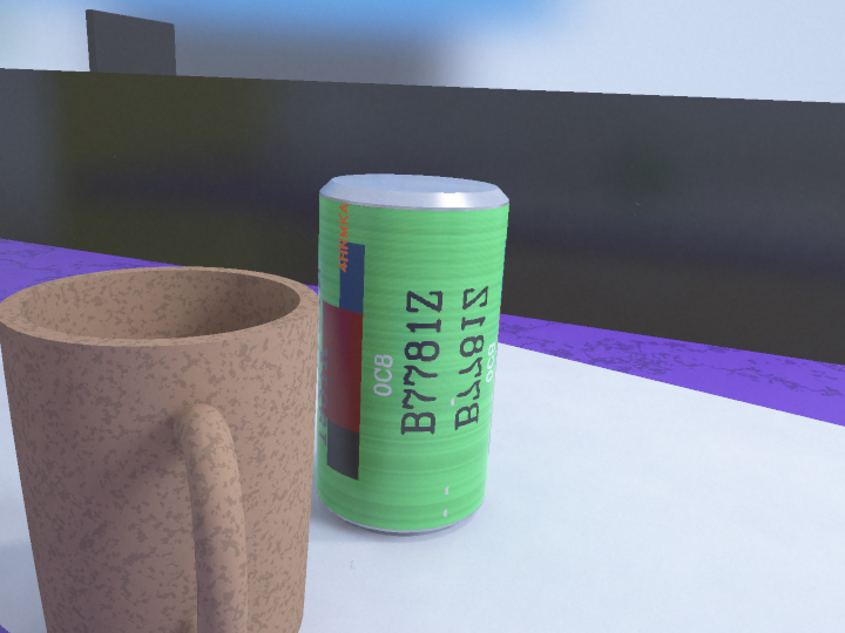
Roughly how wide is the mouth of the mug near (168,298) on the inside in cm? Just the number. 6.7
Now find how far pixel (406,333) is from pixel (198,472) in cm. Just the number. 10.5
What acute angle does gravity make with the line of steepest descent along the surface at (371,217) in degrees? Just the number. 0
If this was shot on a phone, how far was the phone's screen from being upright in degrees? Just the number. 16
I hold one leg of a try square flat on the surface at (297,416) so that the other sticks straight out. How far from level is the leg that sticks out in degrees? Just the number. 1
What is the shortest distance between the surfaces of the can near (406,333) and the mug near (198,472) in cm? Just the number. 2.6
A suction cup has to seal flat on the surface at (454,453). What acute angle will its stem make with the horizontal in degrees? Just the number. 0
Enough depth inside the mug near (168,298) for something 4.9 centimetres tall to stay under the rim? Yes
